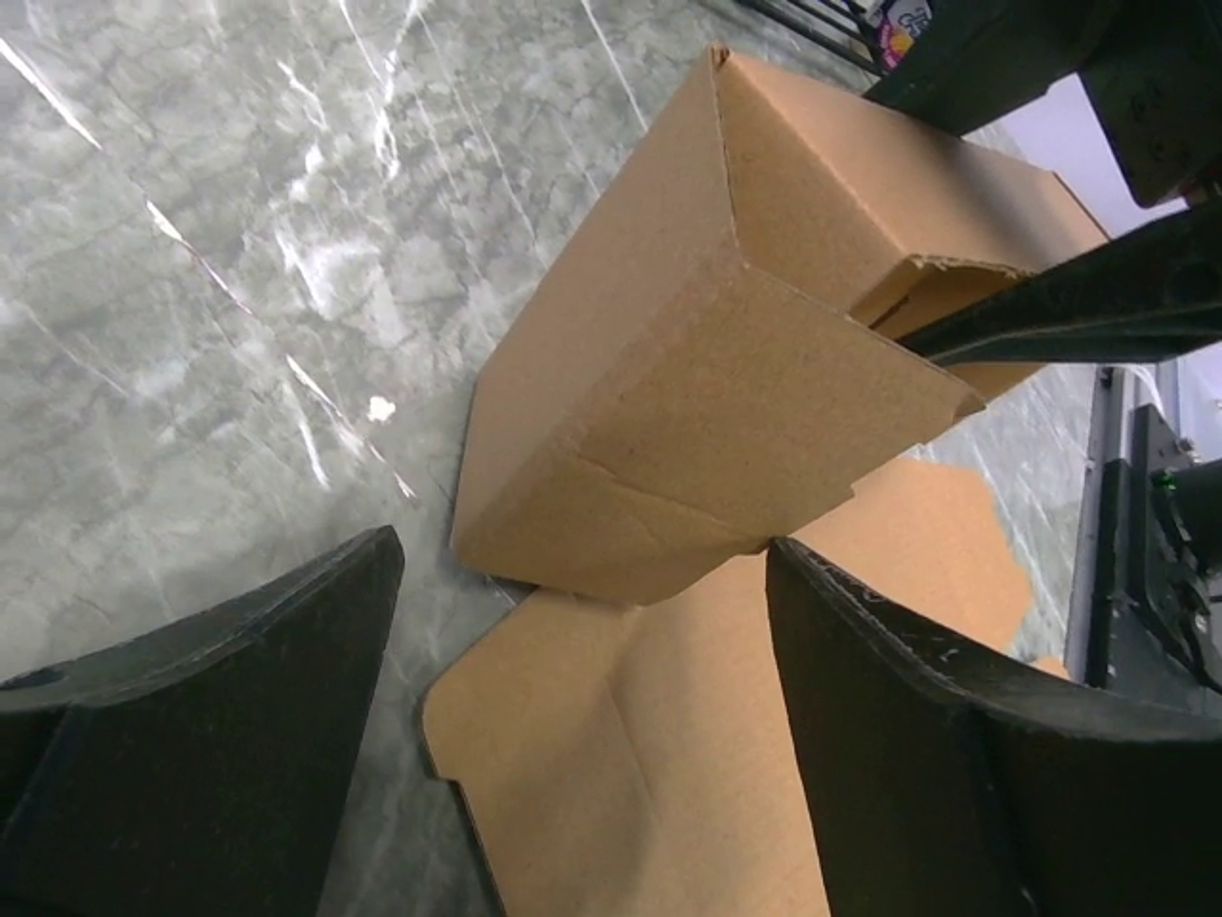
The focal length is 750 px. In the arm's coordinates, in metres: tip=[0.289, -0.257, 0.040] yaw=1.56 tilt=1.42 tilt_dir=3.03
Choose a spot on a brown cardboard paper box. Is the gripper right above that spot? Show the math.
Brown cardboard paper box: at (694, 390)
Where the gripper would land: (578, 552)
Gap right in the picture ≈ -0.013 m, ignoring height (the point only appears right of the landing spot because of the viewpoint)
Gap up in the picture ≈ 0.005 m
Picture right, in the arm's axes = (cos(yaw), sin(yaw)) = (cos(1.56), sin(1.56)) = (0.011, 1.000)
Picture up, in the arm's axes = (-sin(yaw), cos(yaw)) = (-1.000, 0.011)
Move = gap right × picture right + gap up × picture up = -0.013 × (0.011, 1.000) + 0.005 × (-1.000, 0.011) = (-0.005, -0.013) m
Target = tip + move = (0.289, -0.257) + (-0.005, -0.013) = (0.284, -0.270) m
Distance to move = √((-0.005)² + (-0.013)²) = 0.014 m
Lined up (within 0.02 m)? 0.014 < 0.02, so yes
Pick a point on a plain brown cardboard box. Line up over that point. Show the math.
Plain brown cardboard box: at (613, 744)
Where the gripper would land: (578, 552)
Gap right in the picture ≈ 0.029 m
Gap up in the picture ≈ -0.031 m
Picture right, in the arm's axes = (cos(yaw), sin(yaw)) = (cos(1.56), sin(1.56)) = (0.011, 1.000)
Picture up, in the arm's axes = (-sin(yaw), cos(yaw)) = (-1.000, 0.011)
Move = gap right × picture right + gap up × picture up = 0.029 × (0.011, 1.000) + (-0.031) × (-1.000, 0.011) = (0.031, 0.029) m
Target = tip + move = (0.289, -0.257) + (0.031, 0.029) = (0.320, -0.228) m
Distance to move = √(0.031² + 0.029²) = 0.042 m
Already lined up (within 0.02 m)? 0.042 ≥ 0.02, so no
